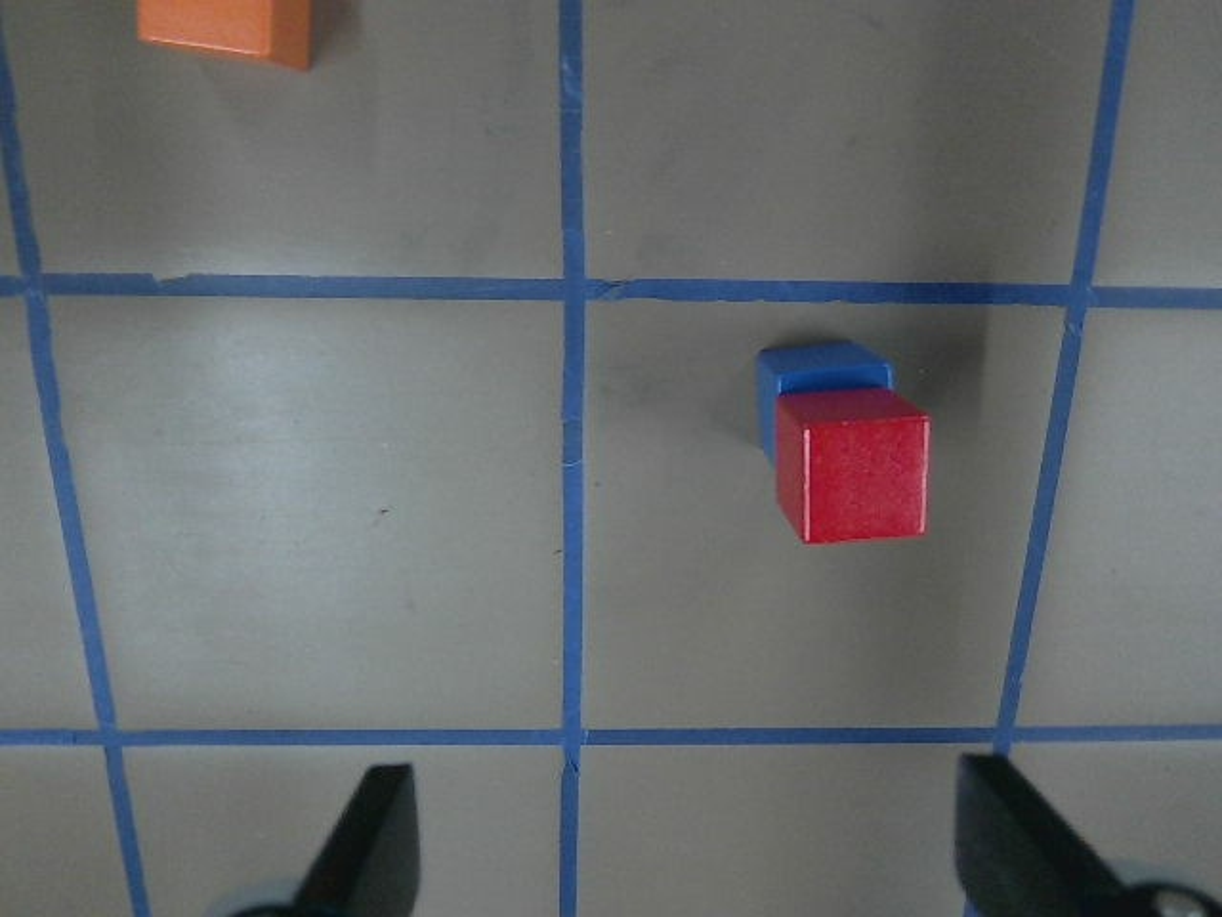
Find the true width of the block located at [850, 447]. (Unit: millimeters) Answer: roughly 62 millimeters
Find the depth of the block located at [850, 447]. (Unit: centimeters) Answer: roughly 34.0 centimeters
